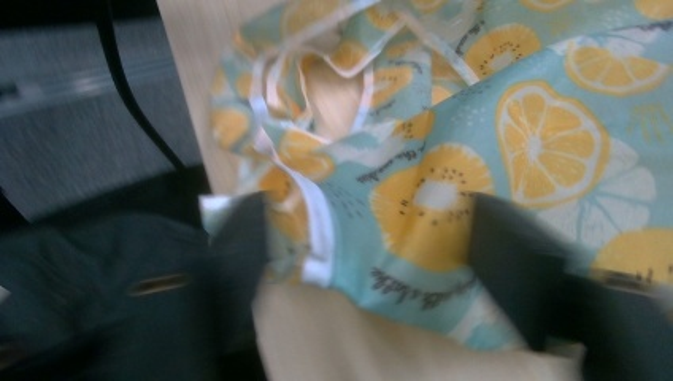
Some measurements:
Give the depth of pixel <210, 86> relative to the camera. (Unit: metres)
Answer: It's roughly 0.258 metres from the lens.
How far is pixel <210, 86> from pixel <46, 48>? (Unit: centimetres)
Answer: Close to 117.1 centimetres.
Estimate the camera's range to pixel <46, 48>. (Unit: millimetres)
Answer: I'd estimate 1047 millimetres.
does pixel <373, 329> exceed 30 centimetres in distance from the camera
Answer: No
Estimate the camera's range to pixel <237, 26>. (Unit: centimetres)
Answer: Pixel <237, 26> sits about 29.8 centimetres away.
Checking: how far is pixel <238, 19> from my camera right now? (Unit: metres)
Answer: Approximately 0.303 metres.
